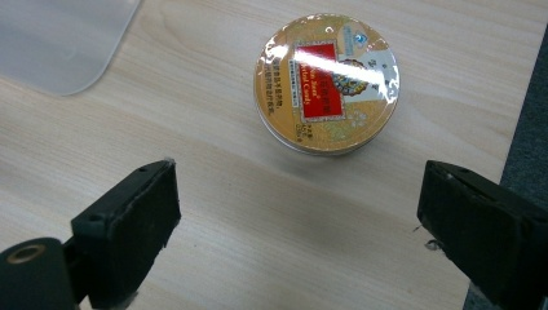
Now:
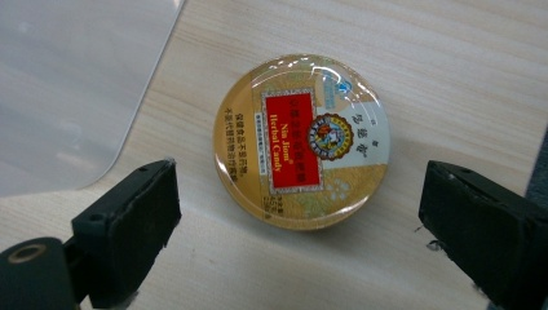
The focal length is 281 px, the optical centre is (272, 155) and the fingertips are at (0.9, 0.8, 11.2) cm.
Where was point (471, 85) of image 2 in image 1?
[463, 47]
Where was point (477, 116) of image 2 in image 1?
[468, 71]
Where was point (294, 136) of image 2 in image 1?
[321, 76]
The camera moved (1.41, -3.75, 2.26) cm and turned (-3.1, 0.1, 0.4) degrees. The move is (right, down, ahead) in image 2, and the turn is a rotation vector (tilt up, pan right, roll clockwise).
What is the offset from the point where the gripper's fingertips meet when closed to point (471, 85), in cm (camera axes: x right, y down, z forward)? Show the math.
Match in image 1: (463, 47)
Lens distortion: small
Without the rotation = (463, 47) rotated by (3.1, -0.1, -0.4) degrees = (466, 28)
Shift in y = 28 − 85 = -57 px
Pixels from centre = 28 − 155 = -127 px
Depth = (focal length × move down − pixels from centre × move ahead) / shift = (281 × (-3.75) − (-127) × 2.26) / (-57) = (-1053.75 − (-287.02)) / (-57) = -766.73 / (-57) = 13.5 cm
Right of the camera = (x − centre x) × depth / focal length = (471 − 272) × 13.5 / 281 = 9.6 cm
Down from the camera = (y − centre y) × depth / focal length = (85 − 155) × 13.5 / 281 = -3.4 cm
From the fingertips = (right, down, depth) − fingertips = (9.6, -3.4, 13.5) − (0.9, 0.8, 11.2) = (8.7, -4.2, 2.3) cm
Between the fingers? no
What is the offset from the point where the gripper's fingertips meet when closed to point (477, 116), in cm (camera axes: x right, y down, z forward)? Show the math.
Match in image 1: (468, 71)
Lens distortion: small
Without the rotation = (468, 71) rotated by (3.1, -0.1, -0.4) degrees = (470, 53)
Shift in y = 53 − 116 = -63 px
Pixels from centre = 53 − 155 = -102 px
Depth = (focal length × move down − pixels from centre × move ahead) / shift = (281 × (-3.75) − (-102) × 2.26) / (-63) = (-1053.75 − (-230.52)) / (-63) = -823.23 / (-63) = 13.1 cm
Right of the camera = (x − centre x) × depth / focal length = (477 − 272) × 13.1 / 281 = 9.6 cm
Down from the camera = (y − centre y) × depth / focal length = (116 − 155) × 13.1 / 281 = -1.8 cm
From the fingertips = (right, down, depth) − fingertips = (9.6, -1.8, 13.1) − (0.9, 0.8, 11.2) = (8.7, -2.6, 1.9) cm
Between the fingers? no
